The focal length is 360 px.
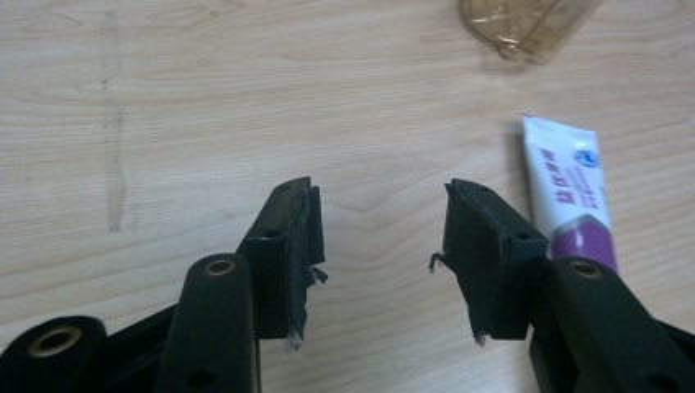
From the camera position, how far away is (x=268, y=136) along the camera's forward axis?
0.631 ft

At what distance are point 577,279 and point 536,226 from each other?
0.12 metres

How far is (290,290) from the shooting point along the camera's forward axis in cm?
7.6

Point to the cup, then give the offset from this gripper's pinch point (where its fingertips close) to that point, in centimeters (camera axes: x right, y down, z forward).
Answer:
(525,27), offset (10.2, -11.3, 10.8)

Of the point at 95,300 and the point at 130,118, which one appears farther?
the point at 130,118

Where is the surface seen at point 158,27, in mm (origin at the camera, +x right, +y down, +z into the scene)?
(-117, -105, 219)

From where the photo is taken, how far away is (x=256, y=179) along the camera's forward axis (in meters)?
0.18

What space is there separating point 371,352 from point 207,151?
12.8 cm

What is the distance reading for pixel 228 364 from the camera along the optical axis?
0.05m

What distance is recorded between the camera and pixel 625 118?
8.56 inches

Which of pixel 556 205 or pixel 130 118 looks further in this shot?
pixel 130 118

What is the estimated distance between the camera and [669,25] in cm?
25.6

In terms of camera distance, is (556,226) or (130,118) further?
(130,118)

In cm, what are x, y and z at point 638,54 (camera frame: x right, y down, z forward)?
(20.1, -9.7, 24.1)

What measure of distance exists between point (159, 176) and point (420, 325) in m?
0.14

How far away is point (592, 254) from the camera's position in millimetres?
153

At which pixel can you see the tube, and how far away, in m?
(571, 190), 0.171 m

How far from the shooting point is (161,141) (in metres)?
0.19

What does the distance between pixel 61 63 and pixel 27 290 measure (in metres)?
0.13
